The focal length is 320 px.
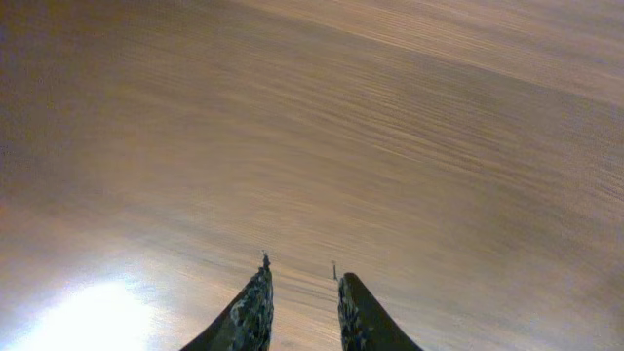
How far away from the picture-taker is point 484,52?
1.012 ft

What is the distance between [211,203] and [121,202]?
0.323 feet

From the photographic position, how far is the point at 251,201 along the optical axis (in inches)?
12.53

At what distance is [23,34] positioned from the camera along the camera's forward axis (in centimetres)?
35.7

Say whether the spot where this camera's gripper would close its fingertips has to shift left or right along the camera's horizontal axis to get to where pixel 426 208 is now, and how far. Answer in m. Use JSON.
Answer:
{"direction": "right", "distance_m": 0.110}

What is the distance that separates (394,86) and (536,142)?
144 mm

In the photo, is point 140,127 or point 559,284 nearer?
point 559,284

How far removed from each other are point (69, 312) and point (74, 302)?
0.44 inches

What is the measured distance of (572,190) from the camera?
291 millimetres

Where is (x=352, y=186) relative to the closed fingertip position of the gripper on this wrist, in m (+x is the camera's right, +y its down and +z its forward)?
(0.040, -0.023, 0.215)

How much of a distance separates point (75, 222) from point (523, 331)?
45.7cm

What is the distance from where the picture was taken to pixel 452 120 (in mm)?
306

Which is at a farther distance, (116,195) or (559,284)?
(116,195)

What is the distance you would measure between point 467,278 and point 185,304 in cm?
27.5

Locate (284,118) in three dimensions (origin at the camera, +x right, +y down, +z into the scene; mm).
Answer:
(-29, -58, 321)

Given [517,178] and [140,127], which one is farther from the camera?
[140,127]

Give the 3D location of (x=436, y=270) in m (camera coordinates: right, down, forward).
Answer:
(0.116, 0.089, 0.297)

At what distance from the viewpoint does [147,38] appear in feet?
1.124

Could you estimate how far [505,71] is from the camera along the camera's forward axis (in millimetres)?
305

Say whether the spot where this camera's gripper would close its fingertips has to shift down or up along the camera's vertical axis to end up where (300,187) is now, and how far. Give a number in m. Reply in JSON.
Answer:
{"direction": "up", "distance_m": 0.022}

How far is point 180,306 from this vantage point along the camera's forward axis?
1.039 feet

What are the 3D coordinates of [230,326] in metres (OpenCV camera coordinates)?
(-0.016, 0.030, 0.063)

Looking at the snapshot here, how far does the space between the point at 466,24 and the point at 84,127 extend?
41.4 cm

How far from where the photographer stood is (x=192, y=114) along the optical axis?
1.086 ft

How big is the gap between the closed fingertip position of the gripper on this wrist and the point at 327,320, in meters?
0.233
